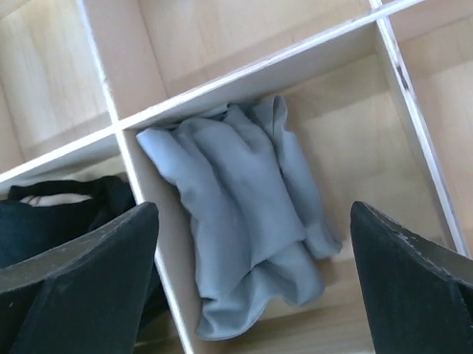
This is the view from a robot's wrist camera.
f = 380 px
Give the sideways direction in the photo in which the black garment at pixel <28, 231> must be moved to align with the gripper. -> Right
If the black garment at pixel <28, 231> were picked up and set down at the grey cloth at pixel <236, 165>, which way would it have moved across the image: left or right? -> Right
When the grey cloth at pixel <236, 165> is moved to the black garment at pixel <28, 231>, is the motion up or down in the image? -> Down
